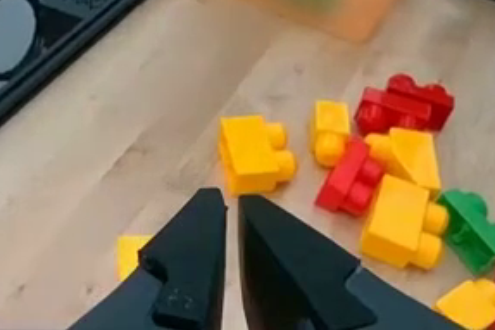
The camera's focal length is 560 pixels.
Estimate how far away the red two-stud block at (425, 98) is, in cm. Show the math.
True size ~ 6.2 cm
Edge pixels: (400, 75), (447, 118)
Size in the image = sqrt((447 - 400)**2 + (118 - 75)**2) = 64 px
Depth = focal length * true size / size in the image = 560 * 6.2 / 64 = 54.2 cm
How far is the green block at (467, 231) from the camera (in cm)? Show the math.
True size ~ 4.0 cm
Edge pixels: (450, 248), (486, 214)
Size in the image = sqrt((486 - 450)**2 + (248 - 214)**2) = 50 px
Depth = focal length * true size / size in the image = 560 * 4.0 / 50 = 44.8 cm
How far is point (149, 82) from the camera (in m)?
0.573
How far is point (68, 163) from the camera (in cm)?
50.2
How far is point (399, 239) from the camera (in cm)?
42.9
